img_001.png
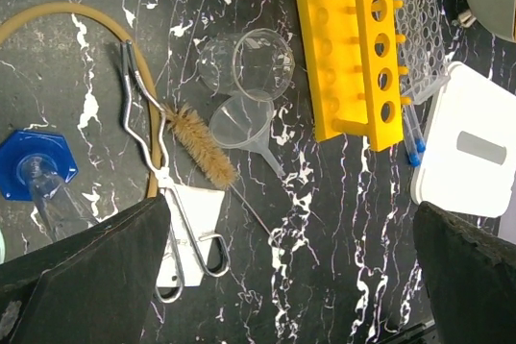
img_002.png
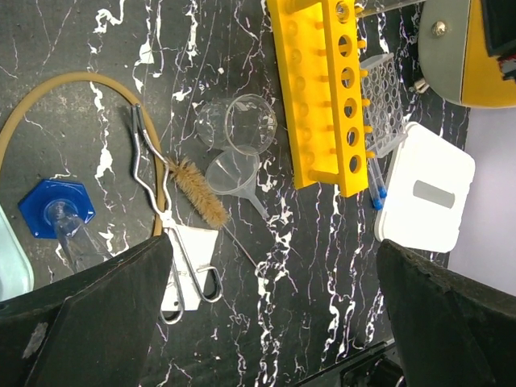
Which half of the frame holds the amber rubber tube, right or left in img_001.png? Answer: left
